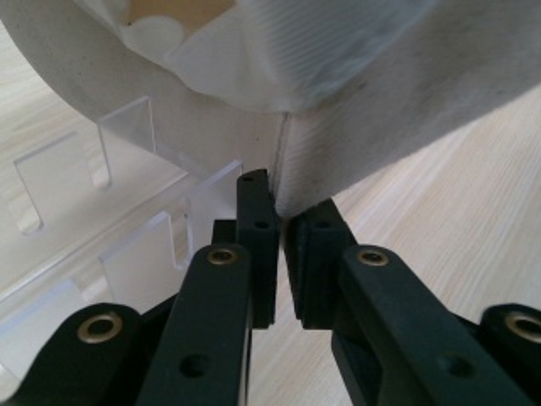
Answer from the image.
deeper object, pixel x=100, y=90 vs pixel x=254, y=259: pixel x=100, y=90
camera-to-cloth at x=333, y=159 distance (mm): 92
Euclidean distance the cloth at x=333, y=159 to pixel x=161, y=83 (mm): 118
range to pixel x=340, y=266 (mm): 80
